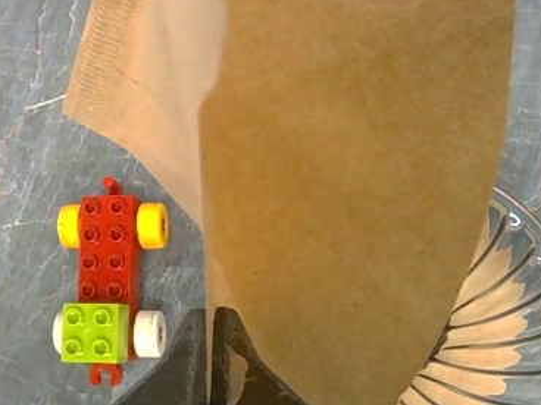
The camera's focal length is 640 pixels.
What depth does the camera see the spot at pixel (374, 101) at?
About 151 mm from the camera.

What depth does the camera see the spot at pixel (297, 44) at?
About 144 mm from the camera.

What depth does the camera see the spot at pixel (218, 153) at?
About 145 mm from the camera.

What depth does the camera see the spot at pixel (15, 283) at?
About 388 mm from the camera.

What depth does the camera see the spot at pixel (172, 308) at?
About 376 mm from the camera.

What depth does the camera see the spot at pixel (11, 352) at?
About 379 mm from the camera.

